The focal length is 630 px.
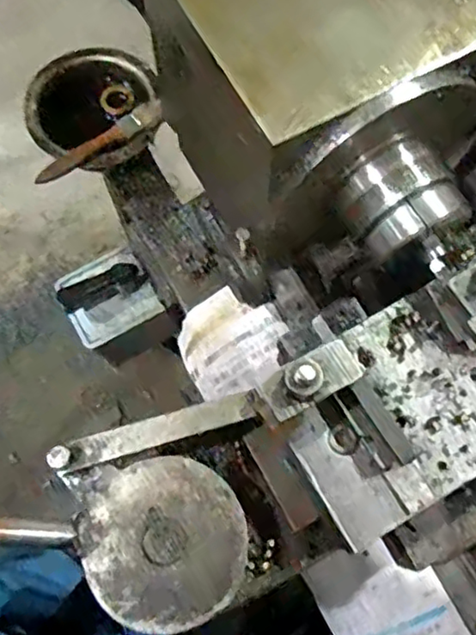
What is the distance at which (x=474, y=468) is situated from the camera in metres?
0.370

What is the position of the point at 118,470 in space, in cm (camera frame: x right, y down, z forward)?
(-7.6, 9.6, 40.2)

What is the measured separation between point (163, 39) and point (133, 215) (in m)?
0.242

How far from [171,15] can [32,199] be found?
1.122 m

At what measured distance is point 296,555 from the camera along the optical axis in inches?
15.97

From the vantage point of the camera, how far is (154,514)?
39.2 cm

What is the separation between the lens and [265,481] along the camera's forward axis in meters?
0.414

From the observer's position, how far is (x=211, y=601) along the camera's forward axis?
0.375 m

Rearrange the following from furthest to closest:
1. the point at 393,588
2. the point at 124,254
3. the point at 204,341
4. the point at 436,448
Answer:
1. the point at 124,254
2. the point at 204,341
3. the point at 393,588
4. the point at 436,448

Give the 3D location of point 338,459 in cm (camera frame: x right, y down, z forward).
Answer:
(5.9, 8.4, 37.5)

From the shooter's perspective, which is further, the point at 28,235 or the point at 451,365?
the point at 28,235

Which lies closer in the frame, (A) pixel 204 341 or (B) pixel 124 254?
(A) pixel 204 341

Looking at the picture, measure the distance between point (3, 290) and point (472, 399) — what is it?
49.08 inches

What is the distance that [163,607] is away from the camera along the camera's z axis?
377mm

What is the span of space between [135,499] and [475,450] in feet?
0.683

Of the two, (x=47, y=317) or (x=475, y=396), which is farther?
(x=47, y=317)

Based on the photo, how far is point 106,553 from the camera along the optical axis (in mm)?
388

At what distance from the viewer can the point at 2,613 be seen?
51.2 centimetres

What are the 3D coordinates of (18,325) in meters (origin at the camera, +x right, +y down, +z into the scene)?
(-0.489, 0.017, 1.410)

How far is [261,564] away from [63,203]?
4.002 feet

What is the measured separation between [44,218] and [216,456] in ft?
3.827

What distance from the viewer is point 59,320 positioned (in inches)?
55.18

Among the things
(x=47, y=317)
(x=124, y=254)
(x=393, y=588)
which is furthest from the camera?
(x=47, y=317)
